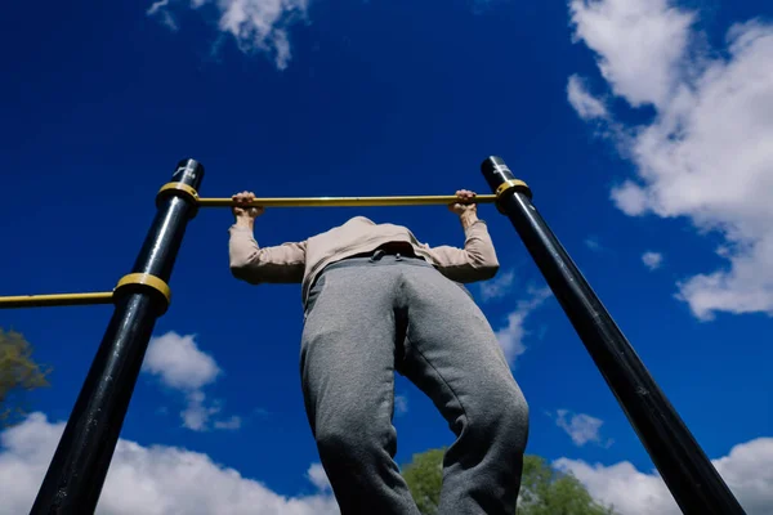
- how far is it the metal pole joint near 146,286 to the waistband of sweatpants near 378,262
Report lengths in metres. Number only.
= 0.66
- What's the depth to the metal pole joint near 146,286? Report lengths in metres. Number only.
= 1.91
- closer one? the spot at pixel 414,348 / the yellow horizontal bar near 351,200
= spot at pixel 414,348
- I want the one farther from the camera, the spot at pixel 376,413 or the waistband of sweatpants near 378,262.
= waistband of sweatpants near 378,262
